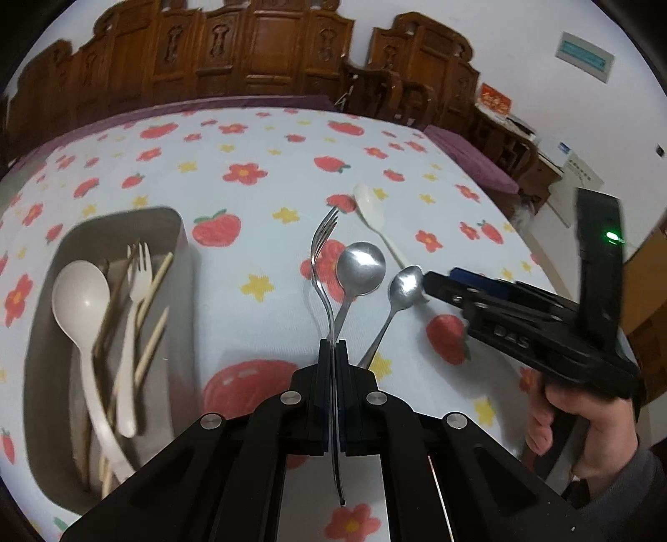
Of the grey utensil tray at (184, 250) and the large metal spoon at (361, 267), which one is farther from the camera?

The large metal spoon

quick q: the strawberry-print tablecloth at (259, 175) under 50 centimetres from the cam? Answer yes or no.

Yes

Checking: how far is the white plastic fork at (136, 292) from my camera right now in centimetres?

16.1 centimetres

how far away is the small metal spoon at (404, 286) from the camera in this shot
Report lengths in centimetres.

21.9 centimetres

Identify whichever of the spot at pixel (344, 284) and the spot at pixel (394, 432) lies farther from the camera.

The spot at pixel (344, 284)

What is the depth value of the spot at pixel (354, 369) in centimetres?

10.0 centimetres

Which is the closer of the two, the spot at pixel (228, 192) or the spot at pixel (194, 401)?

The spot at pixel (194, 401)

